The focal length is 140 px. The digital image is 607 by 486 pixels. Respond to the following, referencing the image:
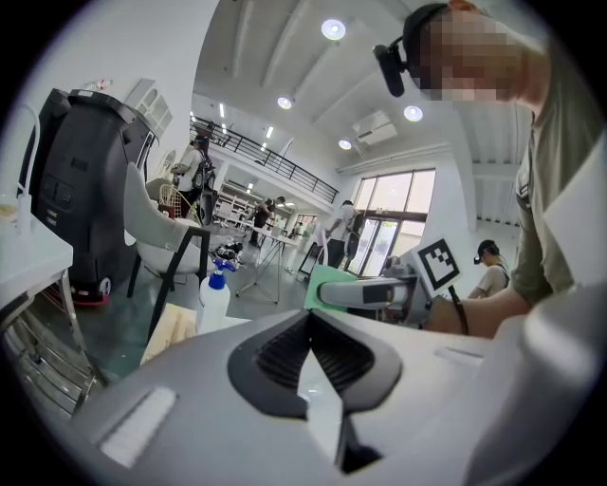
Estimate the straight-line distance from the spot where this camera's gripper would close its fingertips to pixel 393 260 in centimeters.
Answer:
15.9

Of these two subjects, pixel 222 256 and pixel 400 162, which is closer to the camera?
pixel 222 256

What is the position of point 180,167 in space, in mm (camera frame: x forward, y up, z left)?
(1255, 879, 1478)

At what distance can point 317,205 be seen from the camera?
623.3 centimetres

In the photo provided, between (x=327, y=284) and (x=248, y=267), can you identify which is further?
(x=248, y=267)

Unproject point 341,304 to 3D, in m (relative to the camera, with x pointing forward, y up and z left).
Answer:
(0.153, -0.071, -0.041)

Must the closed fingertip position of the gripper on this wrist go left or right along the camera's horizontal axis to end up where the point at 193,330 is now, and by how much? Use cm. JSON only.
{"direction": "left", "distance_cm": 24.4}

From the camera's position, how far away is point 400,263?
0.19 meters

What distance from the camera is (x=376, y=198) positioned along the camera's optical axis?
5142 millimetres

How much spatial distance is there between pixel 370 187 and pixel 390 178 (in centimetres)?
91.1

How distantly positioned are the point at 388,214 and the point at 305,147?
4368 millimetres

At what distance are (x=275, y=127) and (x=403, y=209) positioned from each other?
5.68m

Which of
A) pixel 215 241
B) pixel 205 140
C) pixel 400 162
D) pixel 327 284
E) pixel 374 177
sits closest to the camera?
pixel 327 284

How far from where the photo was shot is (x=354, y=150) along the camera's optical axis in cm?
574.2

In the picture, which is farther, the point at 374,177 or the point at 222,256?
the point at 374,177

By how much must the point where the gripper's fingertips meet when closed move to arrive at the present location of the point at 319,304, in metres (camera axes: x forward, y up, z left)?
(0.055, -0.023, -0.008)

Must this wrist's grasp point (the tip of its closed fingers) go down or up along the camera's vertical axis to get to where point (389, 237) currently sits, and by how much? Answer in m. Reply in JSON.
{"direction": "up", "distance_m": 0.186}

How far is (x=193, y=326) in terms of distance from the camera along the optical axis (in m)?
0.23

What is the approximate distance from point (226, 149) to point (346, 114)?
4.50 m

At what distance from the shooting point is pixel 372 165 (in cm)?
501.1

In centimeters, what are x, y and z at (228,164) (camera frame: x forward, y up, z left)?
(445.7, 280.6, 282.0)

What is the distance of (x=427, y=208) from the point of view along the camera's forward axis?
3.35m

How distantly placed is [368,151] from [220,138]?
609.8 cm

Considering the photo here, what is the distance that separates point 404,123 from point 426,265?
573.8cm

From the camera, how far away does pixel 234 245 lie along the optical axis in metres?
2.07

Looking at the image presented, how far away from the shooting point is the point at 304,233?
6007mm

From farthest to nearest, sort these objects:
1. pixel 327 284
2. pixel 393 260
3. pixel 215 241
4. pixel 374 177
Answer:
1. pixel 374 177
2. pixel 215 241
3. pixel 393 260
4. pixel 327 284
